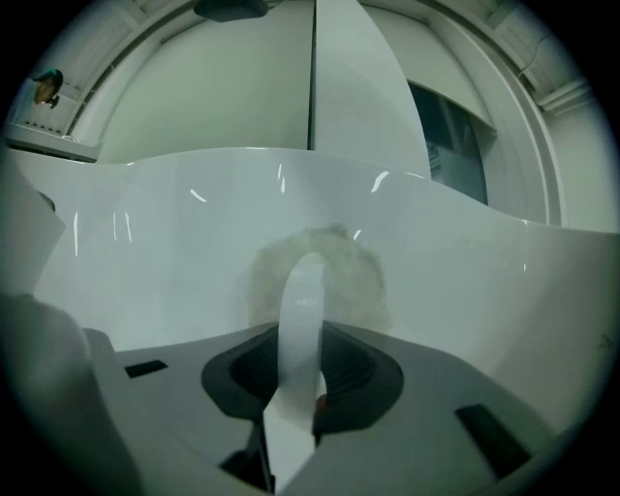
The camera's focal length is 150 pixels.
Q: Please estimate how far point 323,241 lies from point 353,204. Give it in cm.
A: About 5.8cm.
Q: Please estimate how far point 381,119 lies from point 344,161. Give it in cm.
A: About 15.4cm.
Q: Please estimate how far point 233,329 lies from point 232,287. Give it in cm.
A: About 5.4cm.
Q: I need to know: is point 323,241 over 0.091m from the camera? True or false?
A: True.
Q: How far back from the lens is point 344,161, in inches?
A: About 6.1in.
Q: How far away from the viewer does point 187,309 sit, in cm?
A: About 14.2cm.
